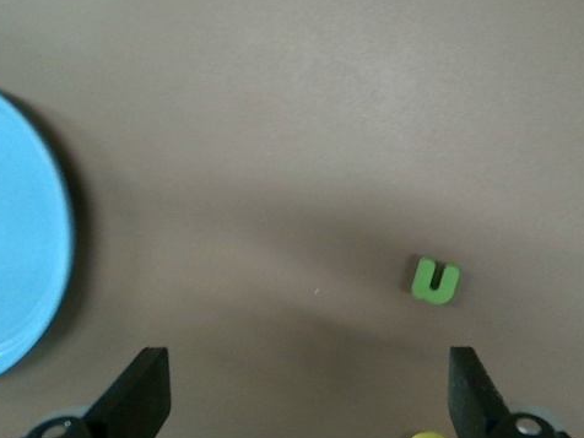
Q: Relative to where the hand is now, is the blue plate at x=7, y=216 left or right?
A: Going by the photo, left.
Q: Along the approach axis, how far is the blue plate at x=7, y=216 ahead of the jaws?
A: 132 mm in the pointing direction.
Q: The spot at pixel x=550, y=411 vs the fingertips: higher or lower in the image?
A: In the image, the spot at pixel x=550, y=411 appears lower than the fingertips.
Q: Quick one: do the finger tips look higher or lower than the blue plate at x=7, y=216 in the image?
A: The finger tips are lower in the image.
